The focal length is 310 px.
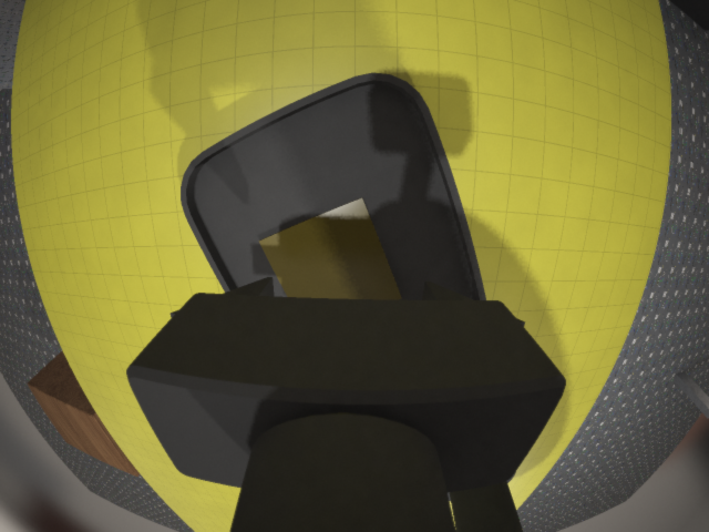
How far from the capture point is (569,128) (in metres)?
0.144

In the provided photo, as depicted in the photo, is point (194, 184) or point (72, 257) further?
point (72, 257)

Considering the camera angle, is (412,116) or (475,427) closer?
(475,427)

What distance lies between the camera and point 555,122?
0.144m

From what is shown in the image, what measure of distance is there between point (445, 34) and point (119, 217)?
9.52 inches

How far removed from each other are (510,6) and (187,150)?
0.214 m

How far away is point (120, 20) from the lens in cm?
11.9

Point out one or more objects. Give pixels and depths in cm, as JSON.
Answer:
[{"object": "tray", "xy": [328, 172], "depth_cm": 15.9}, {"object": "tile", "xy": [332, 257], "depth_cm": 17.4}]

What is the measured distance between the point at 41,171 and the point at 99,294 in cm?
12.6

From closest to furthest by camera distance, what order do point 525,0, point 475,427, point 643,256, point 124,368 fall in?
point 475,427
point 525,0
point 643,256
point 124,368

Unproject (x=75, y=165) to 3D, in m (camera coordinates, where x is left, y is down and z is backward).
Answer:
(0.214, -0.077, -0.158)

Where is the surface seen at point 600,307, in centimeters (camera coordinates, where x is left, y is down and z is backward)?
(-19.7, 3.3, -18.8)

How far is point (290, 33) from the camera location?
0.435 feet

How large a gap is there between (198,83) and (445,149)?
0.488ft

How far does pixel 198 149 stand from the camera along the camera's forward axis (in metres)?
0.157

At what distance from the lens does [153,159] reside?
0.521ft

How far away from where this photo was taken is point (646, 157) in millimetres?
144

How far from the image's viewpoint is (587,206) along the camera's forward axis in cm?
16.1
